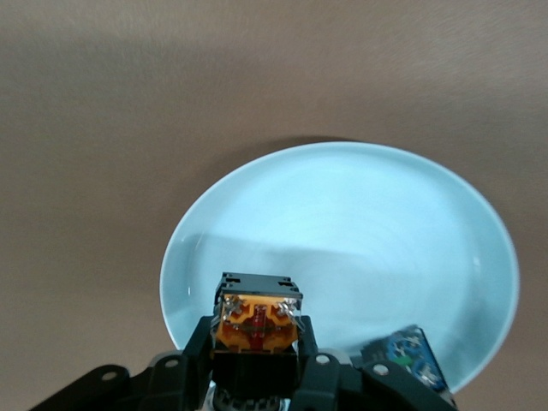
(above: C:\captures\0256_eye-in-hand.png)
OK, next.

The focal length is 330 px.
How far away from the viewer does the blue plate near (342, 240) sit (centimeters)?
The distance between the camera and the blue plate near (342, 240) comes out to 18 centimeters.
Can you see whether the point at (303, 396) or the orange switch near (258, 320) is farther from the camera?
Between the point at (303, 396) and the orange switch near (258, 320), the more distant from the lens is the orange switch near (258, 320).
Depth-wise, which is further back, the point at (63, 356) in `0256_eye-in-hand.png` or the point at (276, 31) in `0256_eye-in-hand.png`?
Of the two, the point at (63, 356) in `0256_eye-in-hand.png` and the point at (276, 31) in `0256_eye-in-hand.png`, the farther is the point at (63, 356) in `0256_eye-in-hand.png`.
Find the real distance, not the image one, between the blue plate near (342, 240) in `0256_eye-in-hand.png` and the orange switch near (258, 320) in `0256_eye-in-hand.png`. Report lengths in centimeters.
As the crow flies, the blue plate near (342, 240) in `0256_eye-in-hand.png` to the orange switch near (258, 320) in `0256_eye-in-hand.png` is 7 centimeters.
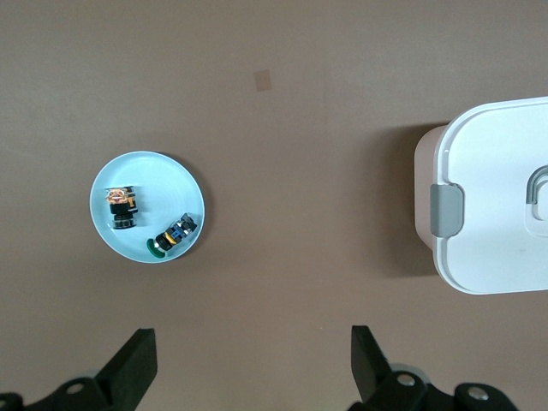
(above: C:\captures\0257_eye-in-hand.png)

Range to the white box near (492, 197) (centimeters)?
Looking through the camera, the white box near (492, 197) is about 39 centimeters away.
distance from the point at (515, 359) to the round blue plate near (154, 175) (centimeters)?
The straight-line distance between the point at (515, 359) and the round blue plate near (154, 175) is 73 centimeters.
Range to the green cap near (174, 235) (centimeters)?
From the lens, the green cap near (174, 235) is about 52 centimeters away.
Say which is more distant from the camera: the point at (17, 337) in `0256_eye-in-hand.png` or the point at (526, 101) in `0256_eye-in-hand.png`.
From the camera's viewpoint, the farther of the point at (17, 337) in `0256_eye-in-hand.png` and the point at (526, 101) in `0256_eye-in-hand.png` is the point at (17, 337) in `0256_eye-in-hand.png`.
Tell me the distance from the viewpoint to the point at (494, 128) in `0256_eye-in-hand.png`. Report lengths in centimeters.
Relative to the camera, the point at (494, 128) in `0256_eye-in-hand.png` sits at a depth of 15 centimeters.
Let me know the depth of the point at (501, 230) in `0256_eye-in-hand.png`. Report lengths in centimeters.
The distance between the camera and the point at (501, 230) in `0256_eye-in-hand.png` comes out to 15 centimeters.
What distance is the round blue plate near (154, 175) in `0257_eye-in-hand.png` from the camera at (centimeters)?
The distance between the camera and the round blue plate near (154, 175) in `0257_eye-in-hand.png` comes out to 54 centimeters.
